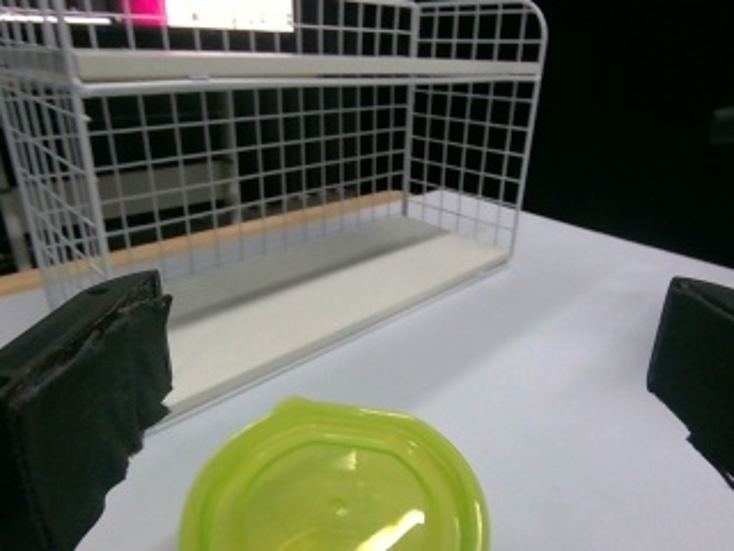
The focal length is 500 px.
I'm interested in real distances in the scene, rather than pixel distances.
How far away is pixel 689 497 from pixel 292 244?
0.41 m

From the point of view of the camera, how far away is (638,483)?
270mm

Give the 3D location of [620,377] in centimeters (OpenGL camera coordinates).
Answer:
(18.2, -7.4, -35.8)

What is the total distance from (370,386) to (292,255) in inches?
7.89

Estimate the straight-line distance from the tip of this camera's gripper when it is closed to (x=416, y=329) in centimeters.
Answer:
29.8

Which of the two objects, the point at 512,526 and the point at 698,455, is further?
the point at 698,455

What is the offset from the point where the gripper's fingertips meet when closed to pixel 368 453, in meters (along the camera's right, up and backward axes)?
(-0.008, -0.065, -0.090)

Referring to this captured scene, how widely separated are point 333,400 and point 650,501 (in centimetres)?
18.4

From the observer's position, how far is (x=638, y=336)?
16.23 inches

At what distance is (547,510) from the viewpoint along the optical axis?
0.25 meters

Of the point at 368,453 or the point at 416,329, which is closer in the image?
the point at 368,453

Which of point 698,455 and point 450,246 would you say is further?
point 450,246

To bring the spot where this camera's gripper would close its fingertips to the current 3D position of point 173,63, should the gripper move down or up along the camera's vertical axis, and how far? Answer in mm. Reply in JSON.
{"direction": "up", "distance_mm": 106}

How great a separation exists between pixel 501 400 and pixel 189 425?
0.20 meters

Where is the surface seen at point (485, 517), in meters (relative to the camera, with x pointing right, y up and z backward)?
(0.042, -0.087, -0.178)

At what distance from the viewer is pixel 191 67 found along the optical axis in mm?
236

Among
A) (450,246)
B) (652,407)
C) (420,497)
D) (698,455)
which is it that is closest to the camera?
(420,497)

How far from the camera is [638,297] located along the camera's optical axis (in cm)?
47.6

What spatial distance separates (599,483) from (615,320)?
20.3 centimetres

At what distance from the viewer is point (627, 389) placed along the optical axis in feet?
1.13

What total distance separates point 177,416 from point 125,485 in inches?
1.94

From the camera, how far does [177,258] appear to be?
508mm

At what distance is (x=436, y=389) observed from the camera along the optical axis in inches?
13.30

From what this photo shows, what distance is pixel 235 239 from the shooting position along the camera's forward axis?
0.56 metres

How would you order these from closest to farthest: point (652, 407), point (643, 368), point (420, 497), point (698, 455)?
point (420, 497) < point (698, 455) < point (652, 407) < point (643, 368)

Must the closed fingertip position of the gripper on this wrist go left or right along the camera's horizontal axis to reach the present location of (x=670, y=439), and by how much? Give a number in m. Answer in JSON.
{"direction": "right", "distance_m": 0.176}

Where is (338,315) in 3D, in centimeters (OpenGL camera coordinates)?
(-2.3, -3.2, -39.4)
